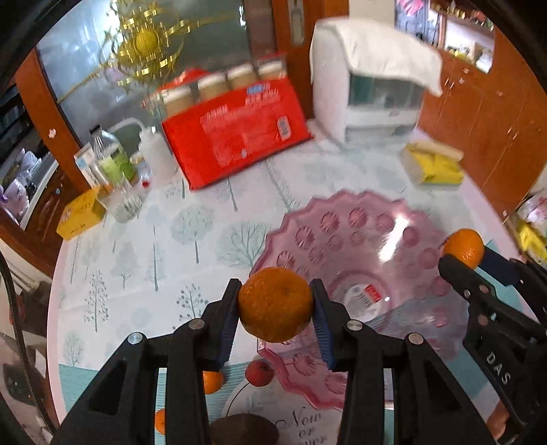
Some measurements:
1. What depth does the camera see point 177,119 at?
Approximately 29.6 cm.
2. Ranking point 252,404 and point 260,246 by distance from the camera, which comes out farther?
Point 260,246.
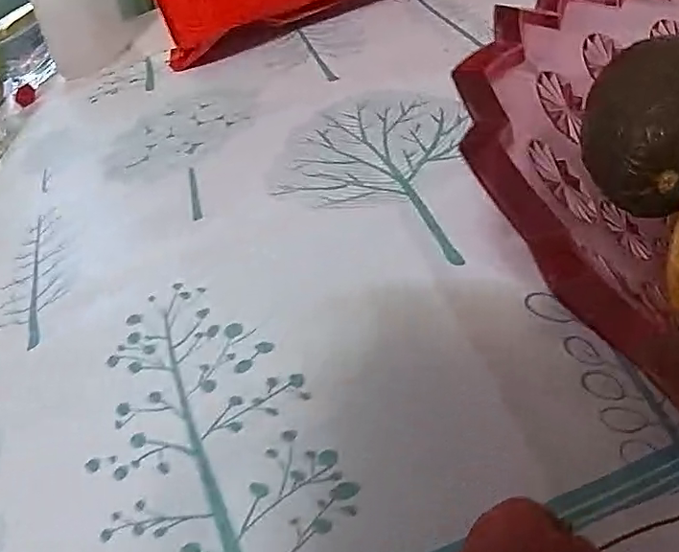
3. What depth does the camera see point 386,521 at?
Approximately 14.3 cm.
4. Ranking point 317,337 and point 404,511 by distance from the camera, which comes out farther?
Point 317,337.
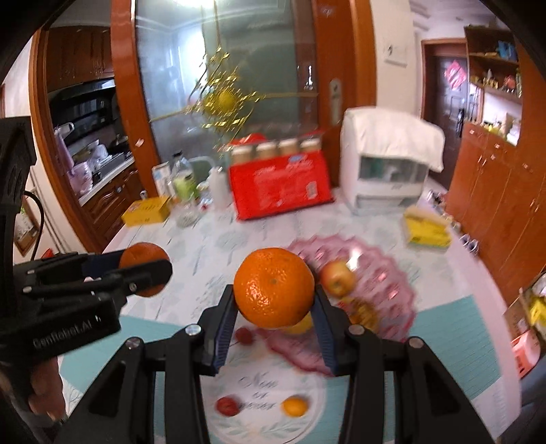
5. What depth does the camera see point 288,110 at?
Approximately 59.6 cm.
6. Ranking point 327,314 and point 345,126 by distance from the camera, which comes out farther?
Point 345,126.
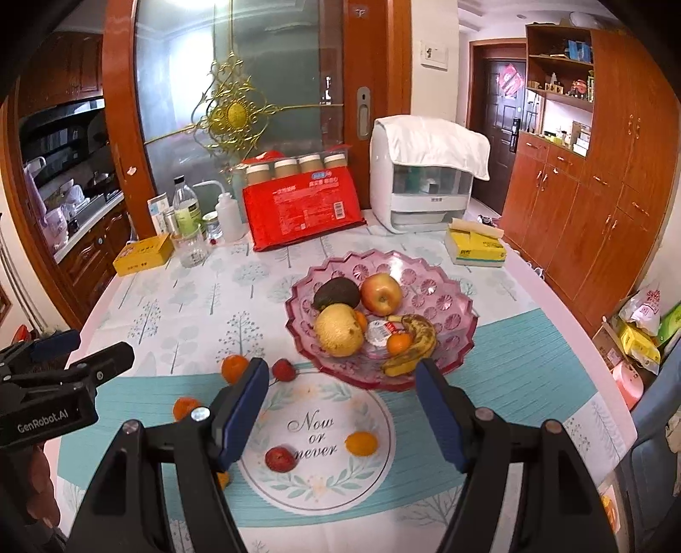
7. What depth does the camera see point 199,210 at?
Approximately 61.6 cm.
